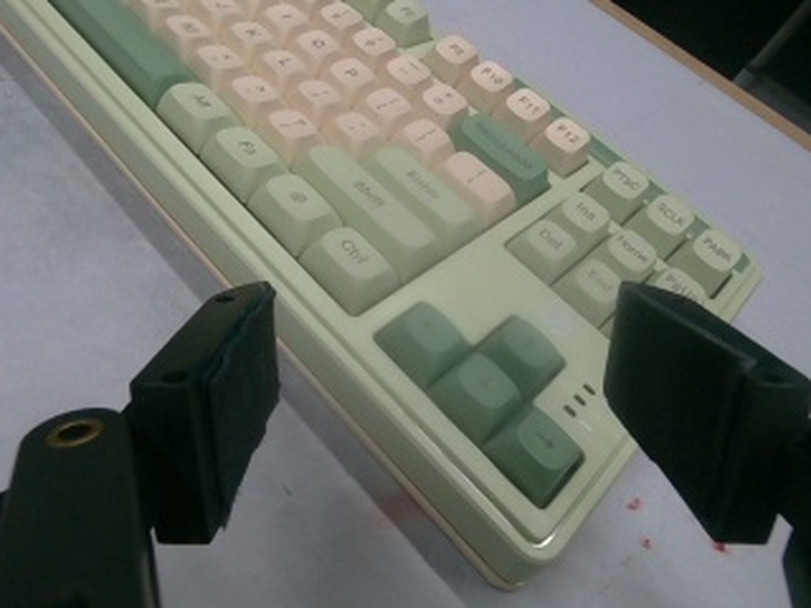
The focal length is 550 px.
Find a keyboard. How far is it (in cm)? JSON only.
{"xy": [368, 171], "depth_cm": 17.3}
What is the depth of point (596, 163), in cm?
20.8
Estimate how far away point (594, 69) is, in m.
0.338
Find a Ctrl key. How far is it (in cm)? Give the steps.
Pixel: (345, 264)
Edges: (319, 238), (378, 297)
Size in the image = sqrt((378 - 319)**2 + (297 - 238)**2) = 83 px
True size ~ 2.2 cm
Depth = focal length * true size / size in the image = 550 * 2.2 / 83 = 14.6 cm
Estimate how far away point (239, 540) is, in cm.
12.3
